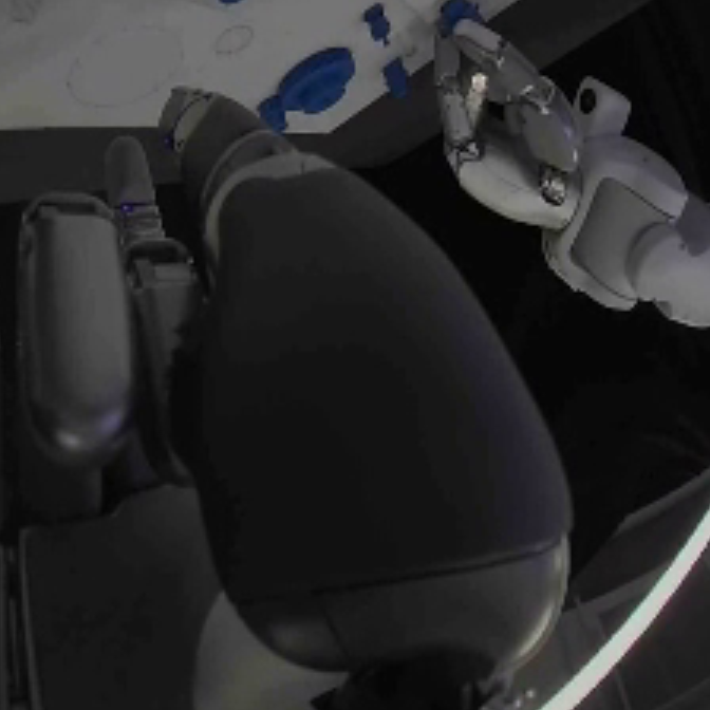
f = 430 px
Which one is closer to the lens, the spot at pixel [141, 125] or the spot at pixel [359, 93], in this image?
the spot at pixel [141, 125]
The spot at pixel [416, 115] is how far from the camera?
about 24.1 inches
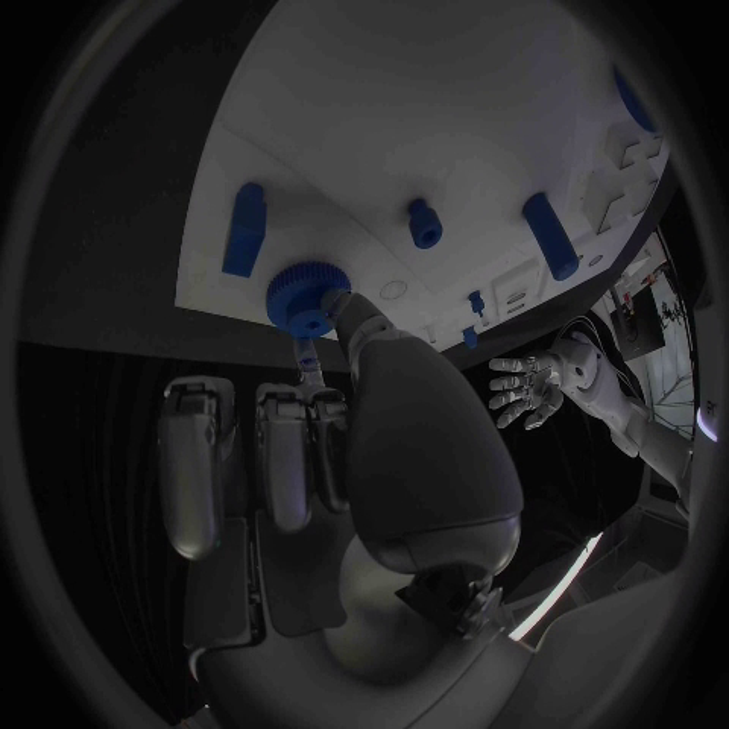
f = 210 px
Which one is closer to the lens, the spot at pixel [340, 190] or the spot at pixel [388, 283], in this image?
the spot at pixel [340, 190]
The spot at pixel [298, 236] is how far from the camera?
about 4.0 inches
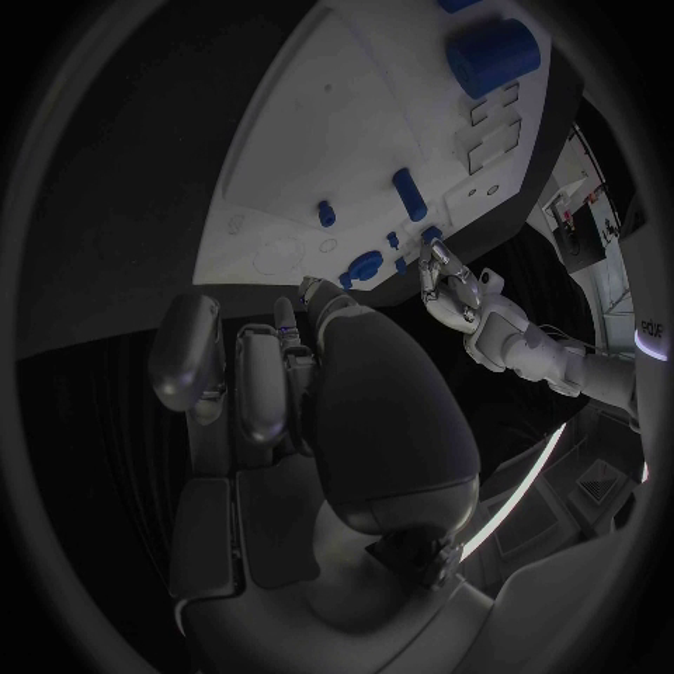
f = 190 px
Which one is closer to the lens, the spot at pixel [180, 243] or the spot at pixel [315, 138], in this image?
the spot at pixel [315, 138]
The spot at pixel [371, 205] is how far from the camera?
about 6.7 inches
